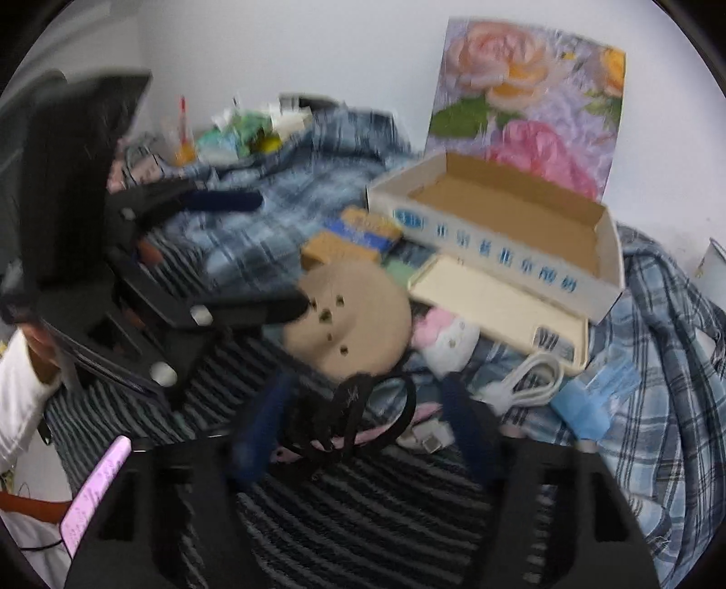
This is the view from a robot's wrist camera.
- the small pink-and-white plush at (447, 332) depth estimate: 16 cm
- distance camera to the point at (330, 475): 12 cm
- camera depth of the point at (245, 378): 15 cm
